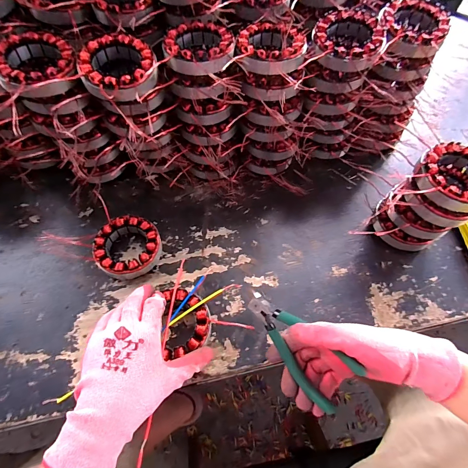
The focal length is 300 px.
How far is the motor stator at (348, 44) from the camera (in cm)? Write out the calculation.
Edges: (312, 40), (384, 40)
Real size ≈ 9.3 cm
Size in pixels = 384 - 312 = 72 px
Depth = focal length · real size / size in pixels = 300 · 9.3 / 72 = 38.8 cm
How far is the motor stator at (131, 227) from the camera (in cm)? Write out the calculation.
Edges: (92, 247), (162, 247)
Real size ≈ 9.7 cm
Size in pixels = 162 - 92 = 70 px
Depth = focal length · real size / size in pixels = 300 · 9.7 / 70 = 41.6 cm
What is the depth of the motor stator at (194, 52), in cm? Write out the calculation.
Edges: (162, 47), (234, 47)
Real size ≈ 9.0 cm
Size in pixels = 234 - 162 = 72 px
Depth = focal length · real size / size in pixels = 300 · 9.0 / 72 = 37.5 cm
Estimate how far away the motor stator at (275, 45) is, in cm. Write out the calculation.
Edges: (236, 47), (306, 47)
Real size ≈ 8.9 cm
Size in pixels = 306 - 236 = 70 px
Depth = focal length · real size / size in pixels = 300 · 8.9 / 70 = 38.1 cm
